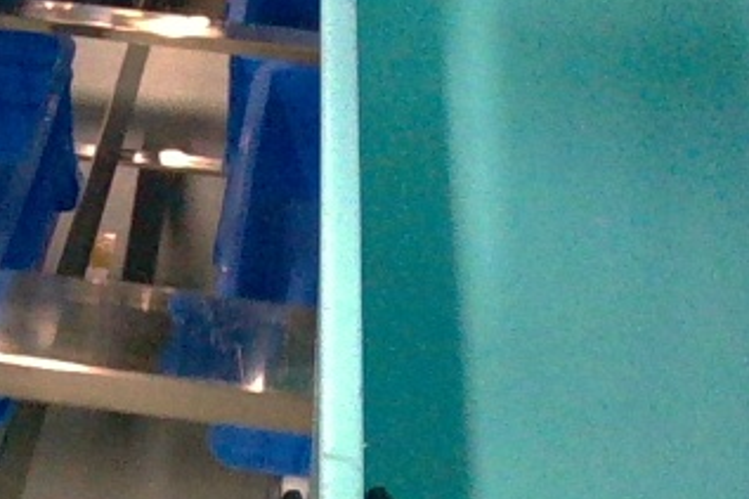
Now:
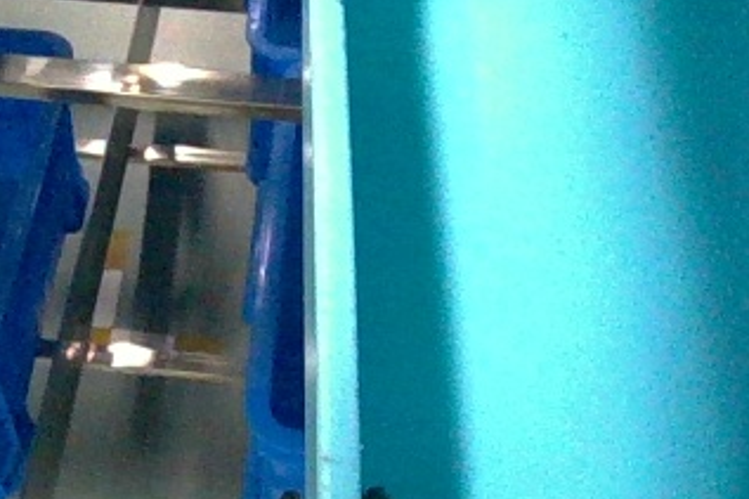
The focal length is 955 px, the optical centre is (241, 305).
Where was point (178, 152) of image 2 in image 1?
[163, 158]
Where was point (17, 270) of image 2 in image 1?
[20, 214]
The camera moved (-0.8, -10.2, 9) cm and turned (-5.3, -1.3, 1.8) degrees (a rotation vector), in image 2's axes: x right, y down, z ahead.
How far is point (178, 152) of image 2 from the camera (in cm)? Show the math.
Match in image 1: (163, 158)
Lens distortion: small
Corrected for the turn = (163, 158) rotated by (5.3, 1.3, -1.8) degrees = (177, 69)
Parallax in y = 69 - 152 = -83 px
Pixels from centre = 69 - 305 = -236 px
Depth = (focal length * move down - pixels from centre * move ahead) / parallax = (955 * (-10.2) - (-236) * 9) / (-83) = (-9741 - (-2124)) / (-83) = -7617 / (-83) = 91.8 cm
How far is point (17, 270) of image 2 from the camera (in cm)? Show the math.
Match in image 1: (20, 214)
Lens distortion: small
Corrected for the turn = (20, 214) rotated by (5.3, 1.3, -1.8) degrees = (36, 131)
Parallax in y = 131 - 270 = -139 px
Pixels from centre = 131 - 305 = -174 px
Depth = (focal length * move down - pixels from centre * move ahead) / parallax = (955 * (-10.2) - (-174) * 9) / (-139) = (-9741 - (-1566)) / (-139) = -8175 / (-139) = 58.8 cm
